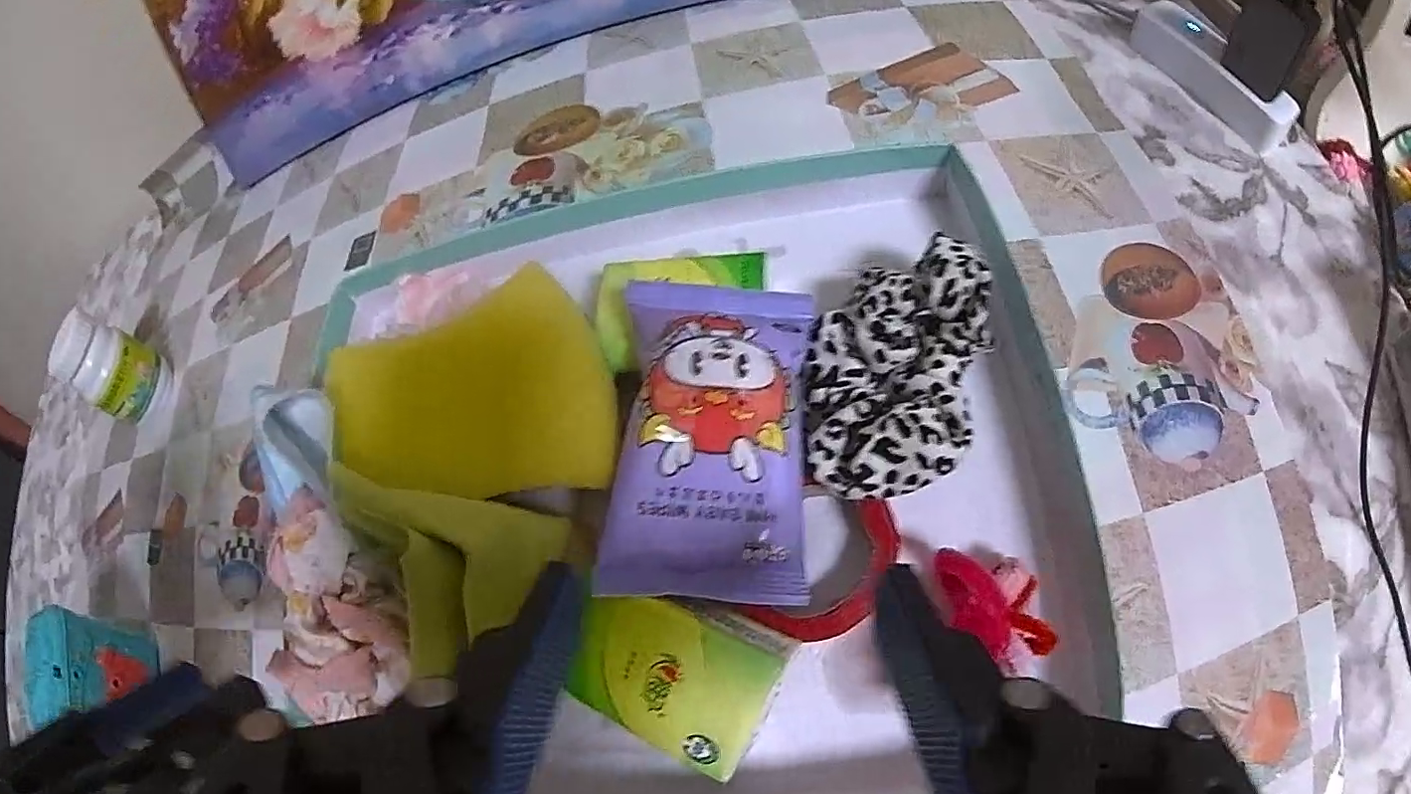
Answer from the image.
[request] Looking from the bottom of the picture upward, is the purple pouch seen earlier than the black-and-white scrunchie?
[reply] yes
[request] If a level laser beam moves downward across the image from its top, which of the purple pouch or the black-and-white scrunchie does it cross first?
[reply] the black-and-white scrunchie
